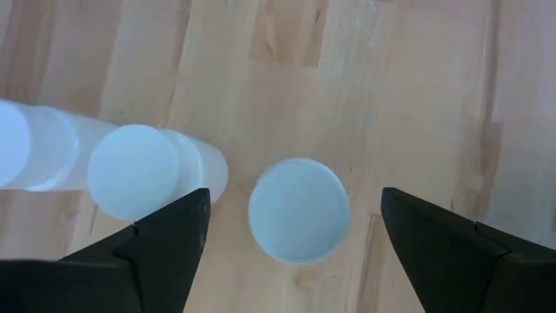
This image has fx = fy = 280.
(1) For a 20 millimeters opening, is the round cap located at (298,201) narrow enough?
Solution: nope
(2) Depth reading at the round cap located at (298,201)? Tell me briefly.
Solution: In this image, the depth of the round cap located at (298,201) is roughly 99 millimeters.
